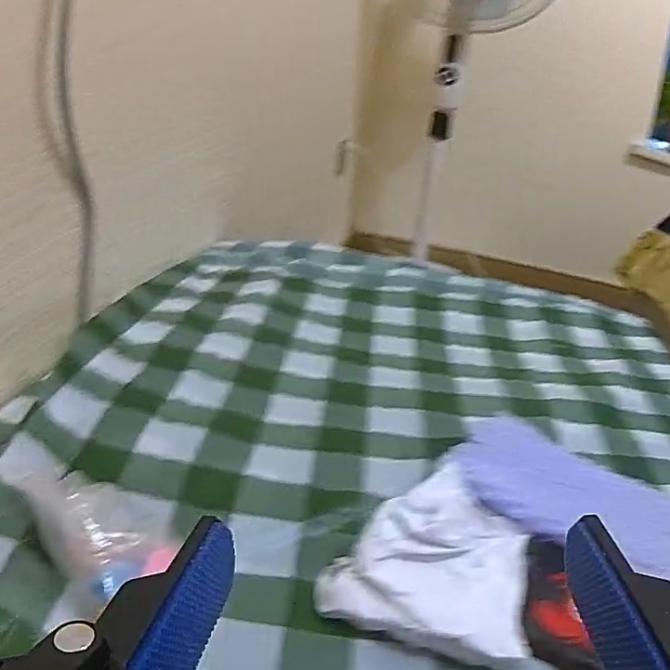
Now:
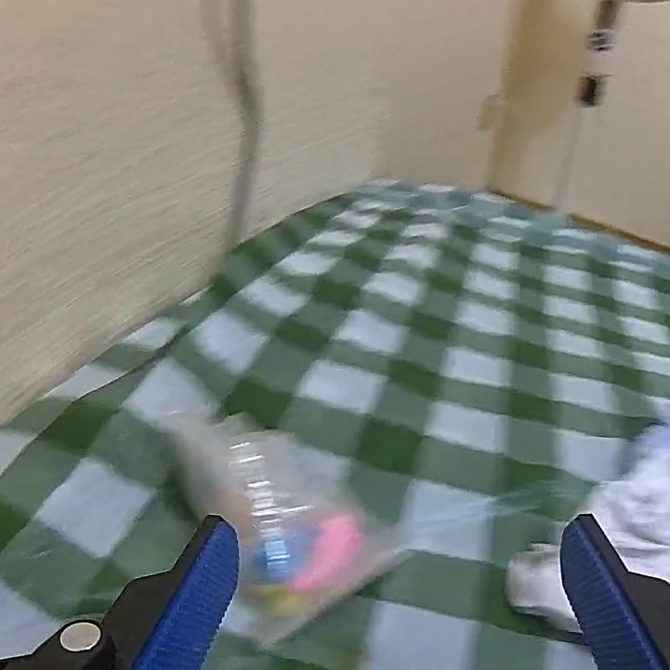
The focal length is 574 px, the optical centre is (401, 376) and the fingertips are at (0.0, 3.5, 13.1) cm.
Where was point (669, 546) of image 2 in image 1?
[461, 549]
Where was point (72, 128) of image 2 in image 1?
out of view
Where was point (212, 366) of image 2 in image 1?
[61, 434]
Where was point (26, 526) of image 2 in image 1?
out of view
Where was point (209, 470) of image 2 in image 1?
[57, 520]
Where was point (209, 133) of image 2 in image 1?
[49, 226]
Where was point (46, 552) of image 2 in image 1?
out of view
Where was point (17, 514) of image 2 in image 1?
out of view
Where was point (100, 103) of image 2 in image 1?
out of view
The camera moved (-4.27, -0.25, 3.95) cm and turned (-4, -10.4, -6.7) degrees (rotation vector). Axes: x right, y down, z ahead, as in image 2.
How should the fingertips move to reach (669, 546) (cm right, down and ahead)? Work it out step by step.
Match in image 1: (461, 549)
Lens distortion: too large to triangulate
Estimated depth ~ 19.8 cm
Right of the camera ~ 10.4 cm
Down from the camera ~ 6.6 cm
From the fingertips = (right, down, depth) - fingertips = (10.4, 6.6, 19.8) - (0.0, 3.5, 13.1) = (10.4, 3.1, 6.7) cm
Is that point where the fingertips would close? no
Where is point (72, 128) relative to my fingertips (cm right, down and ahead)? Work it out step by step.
Match in image 1: out of view, so can't triangulate
Estimated depth ~ 19.3 cm
Right of the camera ~ -13.6 cm
Down from the camera ~ -10.3 cm
From the fingertips = (right, down, depth) - fingertips = (-13.6, -10.3, 19.3) - (0.0, 3.5, 13.1) = (-13.6, -13.8, 6.2) cm
Is that point where the fingertips would close? no
